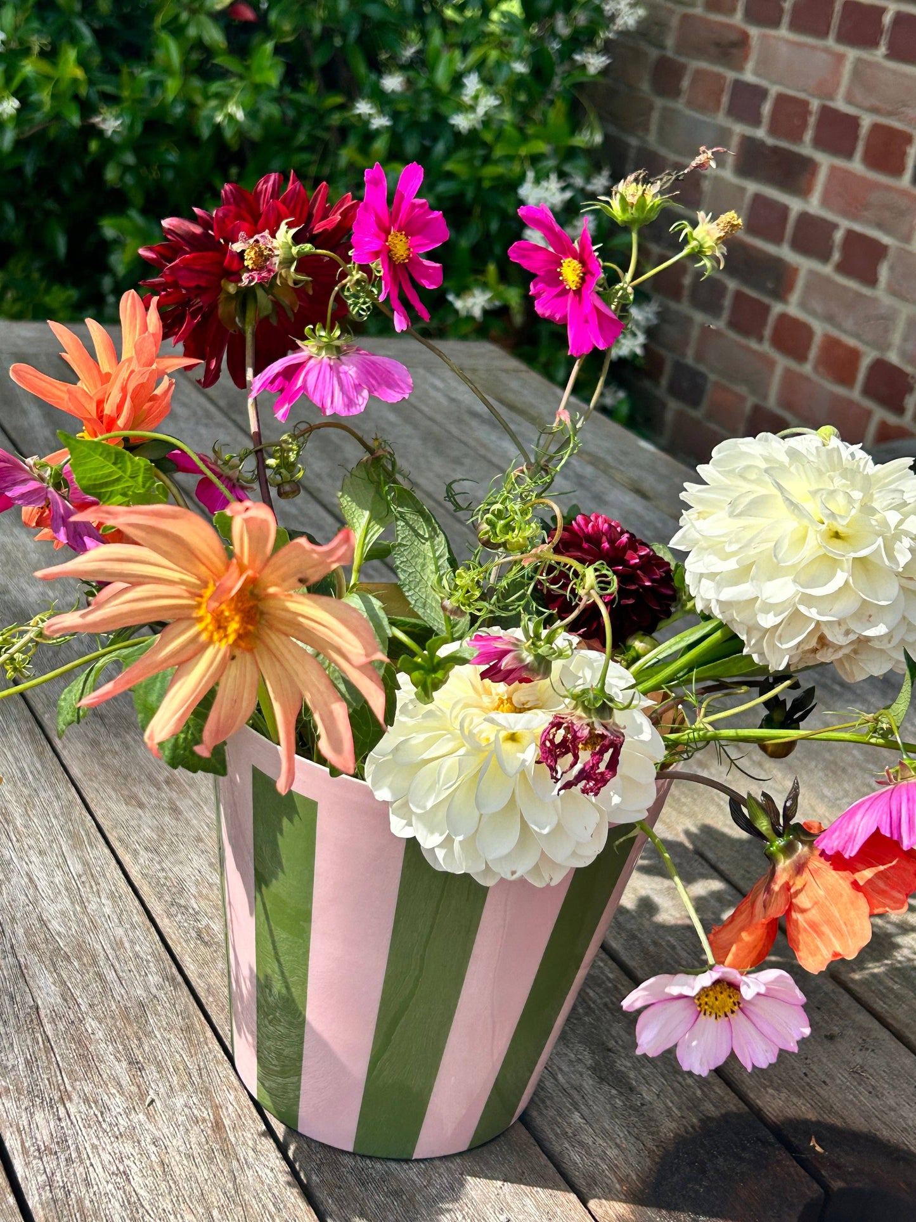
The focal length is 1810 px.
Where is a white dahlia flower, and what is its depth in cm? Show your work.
Pixel: (504, 777)
Opposite edges: (370, 782), (661, 758)
Size in pixels = √((661 - 370)² + (782 - 758)²) = 292 px
Real size ≈ 12.7 cm
Distance from the camera = focal length × real size / size in pixels = 1810 × 12.7 / 292 = 78.7 cm
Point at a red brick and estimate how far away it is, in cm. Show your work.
Pixel: (849, 309)
Opposite edges: (804, 285), (890, 331)
Size in pixels = √((890 - 804)² + (331 - 285)²) = 98 px
Real size ≈ 14.9 cm
Distance from the camera = focal length × real size / size in pixels = 1810 × 14.9 / 98 = 275.2 cm
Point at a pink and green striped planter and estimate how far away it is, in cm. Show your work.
Pixel: (391, 967)
Opposite edges: (222, 835), (537, 1077)
Size in pixels = √((537 - 222)² + (1077 - 835)²) = 397 px
Real size ≈ 20.0 cm
Distance from the camera = focal length × real size / size in pixels = 1810 × 20.0 / 397 = 91.2 cm
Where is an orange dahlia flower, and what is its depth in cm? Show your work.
Pixel: (229, 623)
Opposite edges: (77, 516), (383, 709)
Size in pixels = √((383 - 77)² + (709 - 516)²) = 362 px
Real size ≈ 14.7 cm
Distance from the camera = focal length × real size / size in pixels = 1810 × 14.7 / 362 = 73.5 cm
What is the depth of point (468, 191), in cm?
307.9
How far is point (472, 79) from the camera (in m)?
3.044
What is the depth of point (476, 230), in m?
3.112
